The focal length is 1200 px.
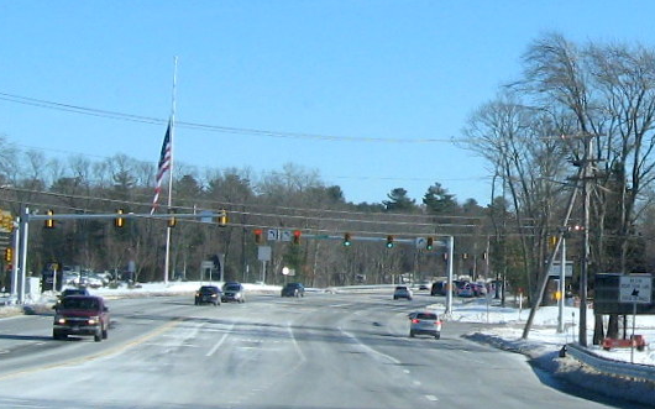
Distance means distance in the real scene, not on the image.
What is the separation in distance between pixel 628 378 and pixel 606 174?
30216 millimetres

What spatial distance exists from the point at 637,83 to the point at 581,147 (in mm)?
5350

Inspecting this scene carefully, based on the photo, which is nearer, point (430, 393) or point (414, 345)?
point (430, 393)

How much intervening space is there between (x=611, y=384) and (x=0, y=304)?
49.6 meters

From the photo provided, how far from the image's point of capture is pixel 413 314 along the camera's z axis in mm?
70798

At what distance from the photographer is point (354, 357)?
4521cm

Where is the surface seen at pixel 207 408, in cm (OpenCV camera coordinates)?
(-221, 376, 2228)

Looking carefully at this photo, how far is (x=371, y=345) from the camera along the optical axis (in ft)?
185

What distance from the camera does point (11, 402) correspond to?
21.5m

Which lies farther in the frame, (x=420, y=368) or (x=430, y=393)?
(x=420, y=368)

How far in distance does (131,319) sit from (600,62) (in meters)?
31.7

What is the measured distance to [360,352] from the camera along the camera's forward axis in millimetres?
49103

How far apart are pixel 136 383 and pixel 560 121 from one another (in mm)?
49184

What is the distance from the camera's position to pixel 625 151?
2811 inches

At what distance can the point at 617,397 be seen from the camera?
102ft

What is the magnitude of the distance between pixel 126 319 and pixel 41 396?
155ft

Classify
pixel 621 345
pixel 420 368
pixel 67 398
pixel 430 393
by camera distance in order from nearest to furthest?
pixel 67 398
pixel 430 393
pixel 420 368
pixel 621 345

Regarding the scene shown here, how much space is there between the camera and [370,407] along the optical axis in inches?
944

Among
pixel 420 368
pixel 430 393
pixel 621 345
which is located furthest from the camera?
pixel 621 345

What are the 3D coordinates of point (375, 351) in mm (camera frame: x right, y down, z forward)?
(2042, 6286, 51152)

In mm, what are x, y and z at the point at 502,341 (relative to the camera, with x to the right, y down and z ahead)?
(9346, 7334, 63538)

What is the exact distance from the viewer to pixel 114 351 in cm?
4195
